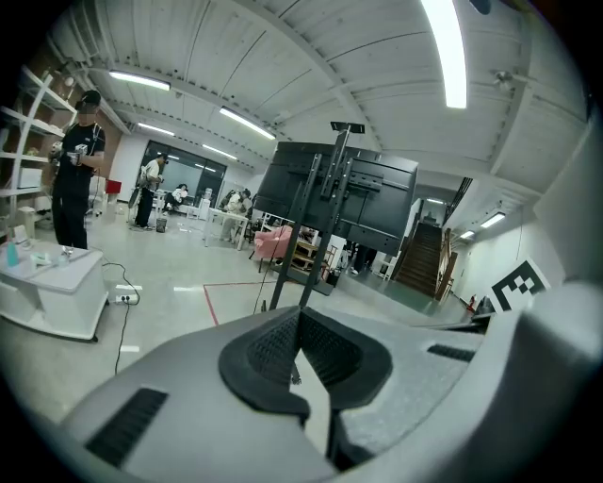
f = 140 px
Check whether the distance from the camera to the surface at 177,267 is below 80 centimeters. no
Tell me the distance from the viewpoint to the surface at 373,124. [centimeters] approximately 184.6 centimeters
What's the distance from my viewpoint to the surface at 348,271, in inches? approximately 126.3 inches
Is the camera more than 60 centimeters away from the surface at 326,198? yes
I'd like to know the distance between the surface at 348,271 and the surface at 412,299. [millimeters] approximately 1512 millimeters
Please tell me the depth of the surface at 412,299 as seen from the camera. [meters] approximately 2.327 meters
